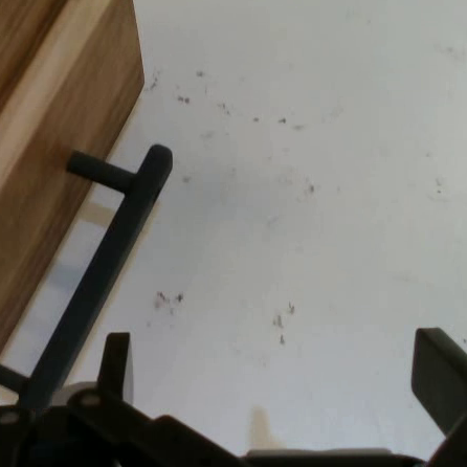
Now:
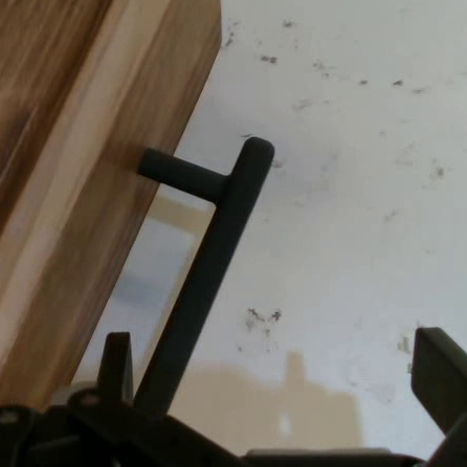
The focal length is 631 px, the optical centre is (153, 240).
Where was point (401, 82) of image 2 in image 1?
[285, 120]
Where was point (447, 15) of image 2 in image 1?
[323, 71]
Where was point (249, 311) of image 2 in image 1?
[158, 294]
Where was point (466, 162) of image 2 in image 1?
[332, 182]
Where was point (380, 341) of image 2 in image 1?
[260, 318]
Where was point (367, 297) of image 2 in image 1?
[251, 283]
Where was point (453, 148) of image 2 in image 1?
[323, 170]
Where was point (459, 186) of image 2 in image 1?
[326, 200]
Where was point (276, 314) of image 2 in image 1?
[179, 297]
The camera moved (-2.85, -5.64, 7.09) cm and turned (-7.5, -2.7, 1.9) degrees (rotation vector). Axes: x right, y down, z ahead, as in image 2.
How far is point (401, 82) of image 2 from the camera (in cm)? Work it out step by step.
In image 1: (285, 120)
Lens distortion: small
With the camera's turn undone = (285, 120) rotated by (7.5, 2.7, -1.9) degrees = (316, 25)
Disparity in x = 316 - 401 = -85 px
Pixels from centre = 316 - 153 = 163 px
Depth = (focal length * move right - pixels from centre * move ahead) / disparity = (631 * (-2.85) - 163 * 7.09) / (-85) = (-1798.35 - 1155.67) / (-85) = -2954.02 / (-85) = 34.8 cm
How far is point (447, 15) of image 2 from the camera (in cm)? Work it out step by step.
In image 1: (323, 71)
Lens distortion: small
With the camera's turn undone = (323, 71) rotated by (7.5, 2.7, -1.9) degrees = (357, -31)
Disparity in x = 357 - 447 = -90 px
Pixels from centre = 357 - 153 = 204 px
Depth = (focal length * move right - pixels from centre * move ahead) / disparity = (631 * (-2.85) - 204 * 7.09) / (-90) = (-1798.35 - 1446.36) / (-90) = -3244.71 / (-90) = 36.1 cm
